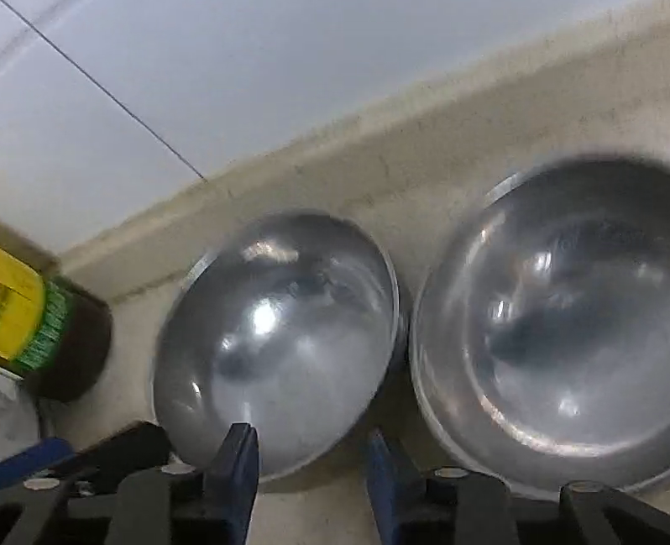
Checking the surface at <604, 306> against the surface at <486, 33>, the farther from the camera turns out to be the surface at <486, 33>.
In the comparison between the surface at <398, 174> and the surface at <595, 518>, the closer to the camera is the surface at <595, 518>.
The image puts the surface at <261, 248> at a depth of 10.2 inches.
The distance between the lens and the surface at <190, 144> is 12.2 inches.
The distance between the lens and the surface at <91, 134> is 11.9 inches.
